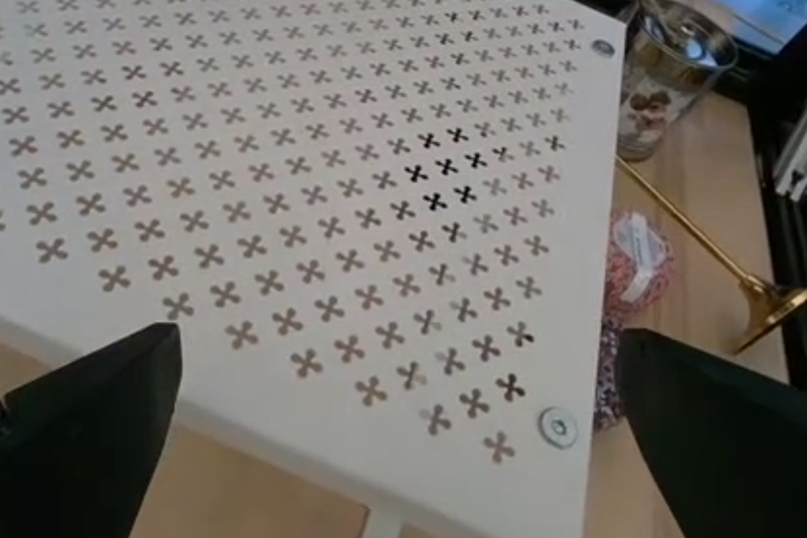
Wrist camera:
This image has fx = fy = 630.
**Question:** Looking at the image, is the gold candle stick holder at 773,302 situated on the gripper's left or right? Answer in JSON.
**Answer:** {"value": "right"}

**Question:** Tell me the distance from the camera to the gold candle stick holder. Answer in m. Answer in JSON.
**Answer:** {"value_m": 0.363}

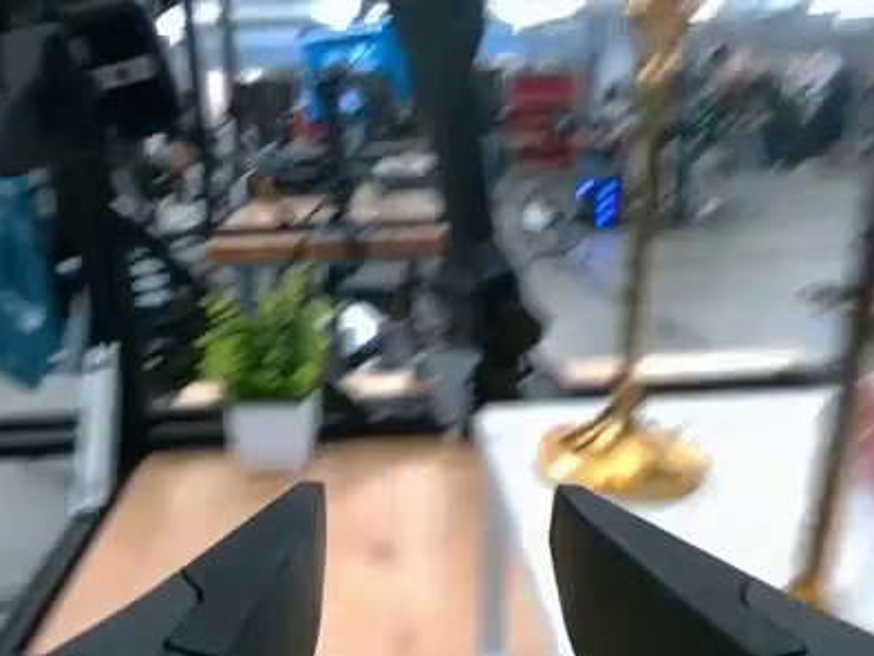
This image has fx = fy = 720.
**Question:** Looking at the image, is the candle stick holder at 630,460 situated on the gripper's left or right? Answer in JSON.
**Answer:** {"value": "right"}

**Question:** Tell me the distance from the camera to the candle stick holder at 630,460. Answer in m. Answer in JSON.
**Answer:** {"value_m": 0.279}

